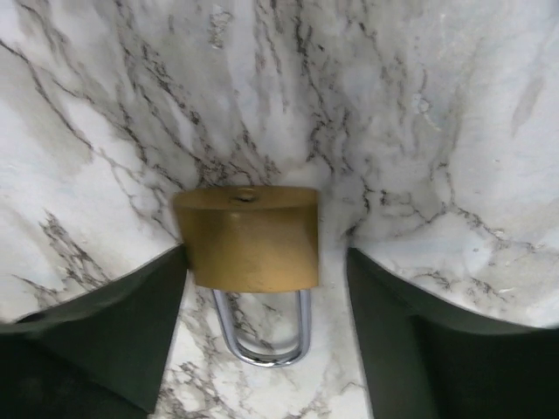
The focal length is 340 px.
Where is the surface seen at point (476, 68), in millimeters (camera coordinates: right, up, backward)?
(60, 45, -105)

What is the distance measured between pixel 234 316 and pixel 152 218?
72 mm

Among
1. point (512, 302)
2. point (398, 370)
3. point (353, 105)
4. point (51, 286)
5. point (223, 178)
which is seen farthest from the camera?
point (51, 286)

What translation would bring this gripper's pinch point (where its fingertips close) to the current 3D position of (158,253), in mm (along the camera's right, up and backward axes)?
(-53, 0, -14)

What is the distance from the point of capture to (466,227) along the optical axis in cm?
13.9

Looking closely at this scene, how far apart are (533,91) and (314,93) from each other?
0.069m

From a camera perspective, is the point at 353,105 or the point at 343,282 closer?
the point at 353,105

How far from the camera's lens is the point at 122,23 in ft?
0.349

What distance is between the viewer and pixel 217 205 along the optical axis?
126 millimetres

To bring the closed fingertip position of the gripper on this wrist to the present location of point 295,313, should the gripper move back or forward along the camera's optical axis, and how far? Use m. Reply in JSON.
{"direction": "forward", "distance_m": 0.031}

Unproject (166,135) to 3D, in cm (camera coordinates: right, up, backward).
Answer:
(-4.3, 2.9, -12.8)

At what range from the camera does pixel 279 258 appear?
13.1cm

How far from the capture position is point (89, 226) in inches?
6.20

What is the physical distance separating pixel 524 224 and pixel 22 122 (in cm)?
20.1

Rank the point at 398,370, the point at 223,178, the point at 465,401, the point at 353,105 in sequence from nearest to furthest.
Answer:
the point at 465,401 → the point at 398,370 → the point at 353,105 → the point at 223,178

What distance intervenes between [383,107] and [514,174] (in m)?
0.056

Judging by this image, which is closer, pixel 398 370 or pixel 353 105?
pixel 398 370

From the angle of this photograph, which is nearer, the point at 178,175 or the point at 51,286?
the point at 178,175

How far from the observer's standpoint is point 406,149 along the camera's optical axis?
12.2 cm

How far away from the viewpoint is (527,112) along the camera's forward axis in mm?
111

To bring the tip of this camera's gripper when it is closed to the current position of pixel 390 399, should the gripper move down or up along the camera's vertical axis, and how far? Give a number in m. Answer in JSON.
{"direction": "down", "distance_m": 0.032}

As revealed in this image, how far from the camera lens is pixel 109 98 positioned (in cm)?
12.1

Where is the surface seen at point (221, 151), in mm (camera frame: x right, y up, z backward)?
(-23, 23, -129)

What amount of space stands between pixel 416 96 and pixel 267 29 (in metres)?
0.052

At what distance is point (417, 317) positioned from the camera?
0.250 feet

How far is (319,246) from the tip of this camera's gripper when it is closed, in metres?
0.024

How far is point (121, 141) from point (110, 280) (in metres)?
0.084
